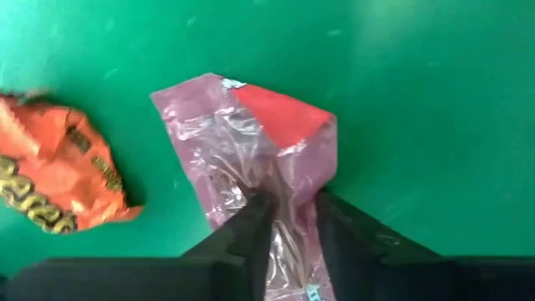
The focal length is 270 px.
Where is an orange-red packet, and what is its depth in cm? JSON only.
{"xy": [60, 178], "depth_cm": 10.4}
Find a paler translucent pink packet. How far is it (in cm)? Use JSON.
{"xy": [253, 138], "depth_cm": 9.4}
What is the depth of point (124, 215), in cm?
12.3
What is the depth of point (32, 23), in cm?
10.0
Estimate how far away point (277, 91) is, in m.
0.099
